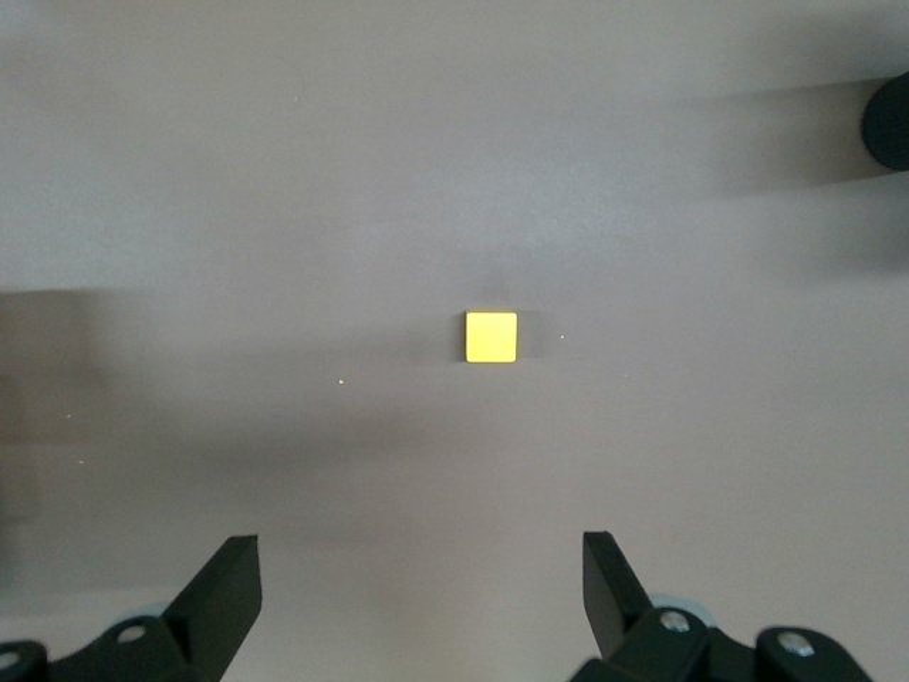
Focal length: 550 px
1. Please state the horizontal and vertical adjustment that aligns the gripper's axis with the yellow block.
Shift 48 millimeters to the right and 29 millimeters up.
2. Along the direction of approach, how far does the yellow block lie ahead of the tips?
I'd say 403 millimeters.
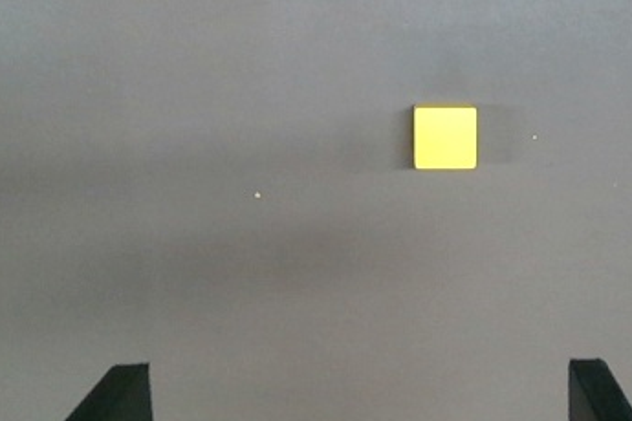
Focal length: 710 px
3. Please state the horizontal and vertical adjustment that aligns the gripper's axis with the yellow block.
Shift 46 millimeters to the right and 2 millimeters up.
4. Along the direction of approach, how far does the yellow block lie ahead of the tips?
I'd say 420 millimeters.
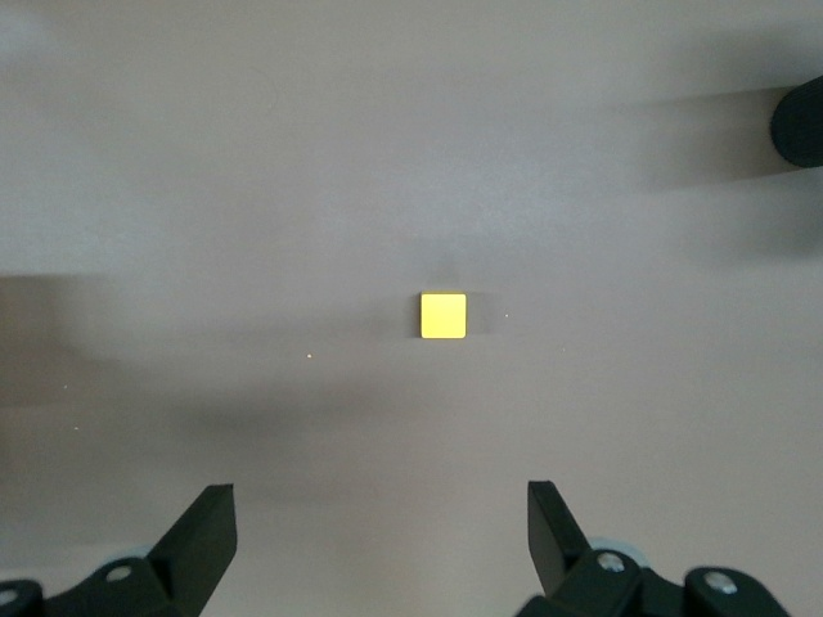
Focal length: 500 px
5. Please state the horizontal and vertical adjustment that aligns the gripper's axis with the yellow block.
Shift 46 millimeters to the right and 15 millimeters up.
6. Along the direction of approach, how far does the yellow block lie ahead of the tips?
I'd say 411 millimeters.
